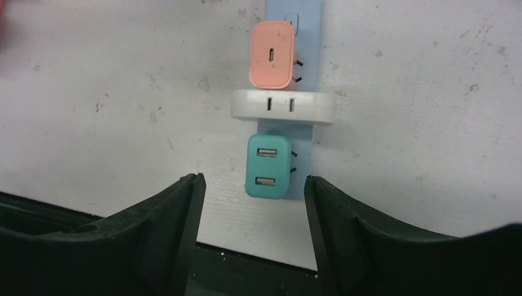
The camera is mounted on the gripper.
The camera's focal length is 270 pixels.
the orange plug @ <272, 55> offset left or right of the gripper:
0.5 in right
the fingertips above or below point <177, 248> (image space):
above
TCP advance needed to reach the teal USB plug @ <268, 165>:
0.7 in
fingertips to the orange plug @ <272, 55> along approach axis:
2.8 in
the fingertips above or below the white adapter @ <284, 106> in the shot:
below
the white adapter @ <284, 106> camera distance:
6.0 in
